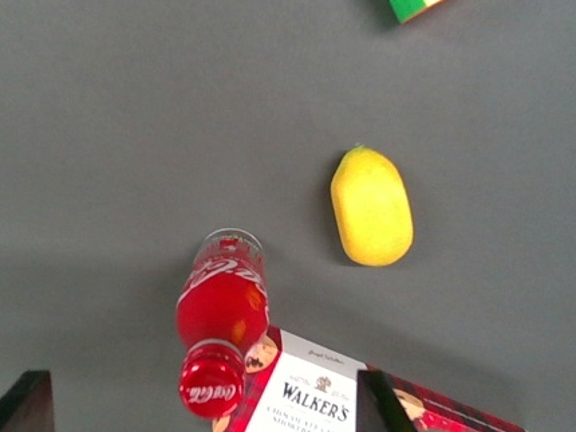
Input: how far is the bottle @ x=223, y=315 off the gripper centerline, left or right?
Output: Maybe 0.005 meters right.
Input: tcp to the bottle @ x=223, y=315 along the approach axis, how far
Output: 0.099 meters along the approach axis.
